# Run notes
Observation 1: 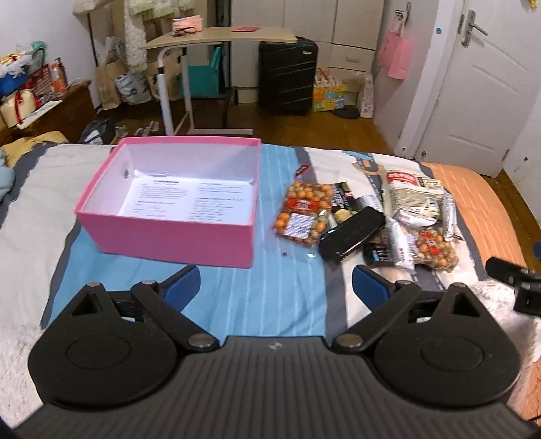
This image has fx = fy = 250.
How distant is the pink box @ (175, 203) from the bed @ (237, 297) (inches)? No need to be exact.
around 9 inches
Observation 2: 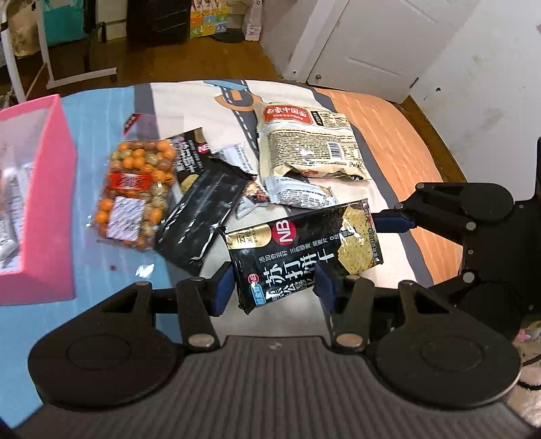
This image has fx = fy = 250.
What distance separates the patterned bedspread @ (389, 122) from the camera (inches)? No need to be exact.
around 20 inches
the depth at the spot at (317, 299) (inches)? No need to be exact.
around 11 inches
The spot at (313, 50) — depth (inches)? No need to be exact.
around 44 inches
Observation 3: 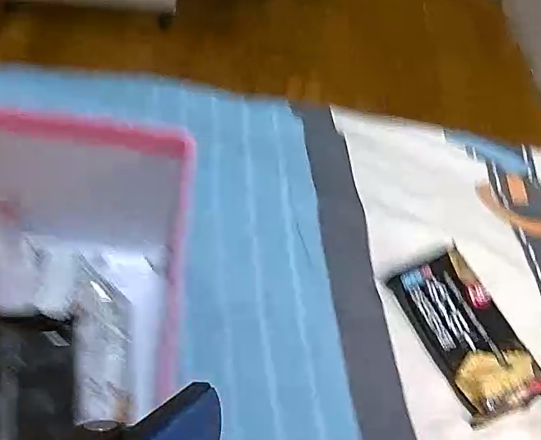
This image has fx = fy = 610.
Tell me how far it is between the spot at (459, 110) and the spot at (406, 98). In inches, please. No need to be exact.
around 5 inches
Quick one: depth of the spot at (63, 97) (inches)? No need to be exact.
around 18 inches
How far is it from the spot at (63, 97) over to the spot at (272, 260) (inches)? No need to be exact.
around 8 inches
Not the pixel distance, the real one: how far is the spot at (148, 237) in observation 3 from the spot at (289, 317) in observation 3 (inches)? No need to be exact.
around 4 inches
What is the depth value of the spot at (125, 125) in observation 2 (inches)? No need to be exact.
around 11 inches
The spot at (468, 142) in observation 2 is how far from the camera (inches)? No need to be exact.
around 49 inches
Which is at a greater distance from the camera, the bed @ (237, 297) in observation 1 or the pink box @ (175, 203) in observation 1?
the pink box
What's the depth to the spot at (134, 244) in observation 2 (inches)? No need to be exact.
around 9 inches
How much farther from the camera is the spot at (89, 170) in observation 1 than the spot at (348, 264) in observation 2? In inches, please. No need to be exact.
14 inches
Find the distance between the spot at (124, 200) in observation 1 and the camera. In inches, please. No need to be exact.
around 18 inches
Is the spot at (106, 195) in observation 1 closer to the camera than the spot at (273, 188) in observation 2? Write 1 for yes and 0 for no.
0
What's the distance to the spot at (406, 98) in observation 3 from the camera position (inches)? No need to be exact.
around 50 inches
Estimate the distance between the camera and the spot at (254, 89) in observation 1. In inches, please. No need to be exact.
around 67 inches
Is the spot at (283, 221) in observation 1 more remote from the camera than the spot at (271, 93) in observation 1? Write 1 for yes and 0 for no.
0
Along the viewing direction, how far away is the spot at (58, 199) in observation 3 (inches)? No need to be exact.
around 13 inches
